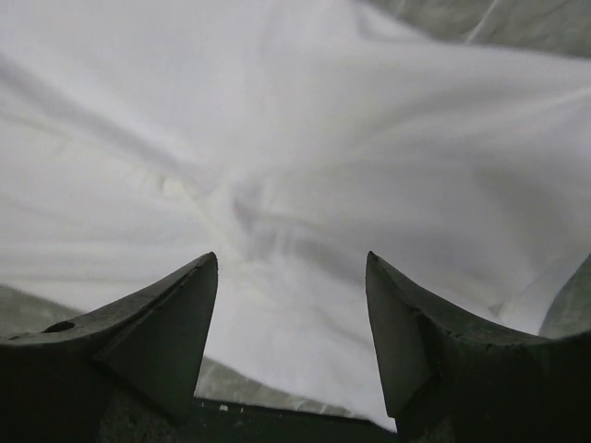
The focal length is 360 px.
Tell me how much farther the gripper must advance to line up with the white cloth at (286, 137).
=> about 83 mm
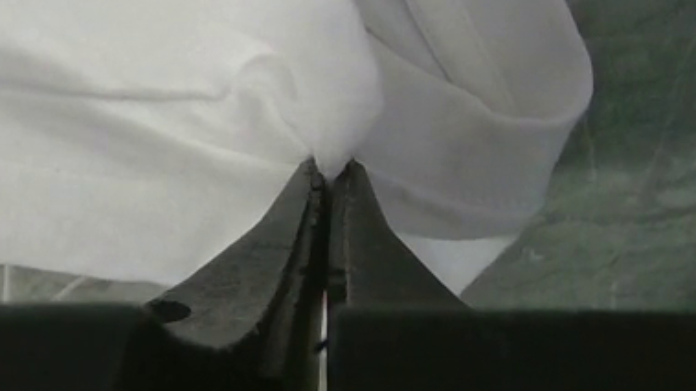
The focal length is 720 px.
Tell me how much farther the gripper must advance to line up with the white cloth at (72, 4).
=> about 23 mm
